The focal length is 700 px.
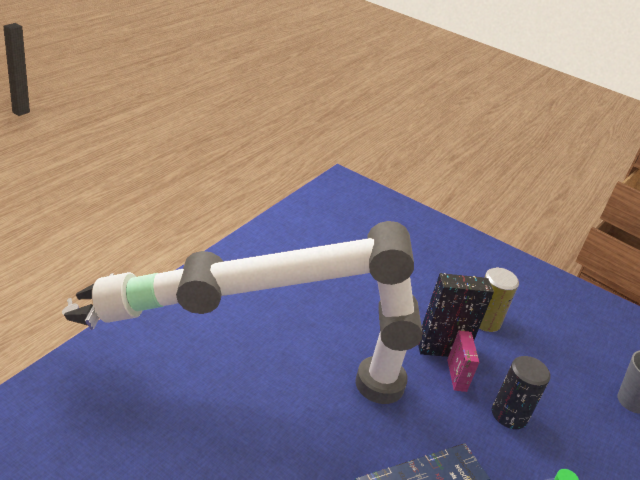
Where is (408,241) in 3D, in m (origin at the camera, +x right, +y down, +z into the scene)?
(0.135, 0.002, 1.075)

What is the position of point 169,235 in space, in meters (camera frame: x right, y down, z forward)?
(-0.627, -0.019, 2.931)

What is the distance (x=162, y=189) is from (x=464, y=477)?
2.412 meters

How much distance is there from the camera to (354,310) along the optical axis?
1415 millimetres

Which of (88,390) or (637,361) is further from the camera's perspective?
(637,361)

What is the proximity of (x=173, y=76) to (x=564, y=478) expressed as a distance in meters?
3.639

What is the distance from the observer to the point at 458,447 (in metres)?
1.089

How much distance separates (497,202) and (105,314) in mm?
2787

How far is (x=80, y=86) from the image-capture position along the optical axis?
386.5 cm

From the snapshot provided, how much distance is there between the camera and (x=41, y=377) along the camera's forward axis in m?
1.156

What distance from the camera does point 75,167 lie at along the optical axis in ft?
10.572

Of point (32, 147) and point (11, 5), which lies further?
point (11, 5)

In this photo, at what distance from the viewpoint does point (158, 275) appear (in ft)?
3.639

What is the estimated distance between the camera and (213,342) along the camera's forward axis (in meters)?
1.281

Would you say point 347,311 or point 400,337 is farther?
point 347,311

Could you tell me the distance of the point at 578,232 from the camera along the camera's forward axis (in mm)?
3478

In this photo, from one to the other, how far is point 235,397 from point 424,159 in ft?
9.273
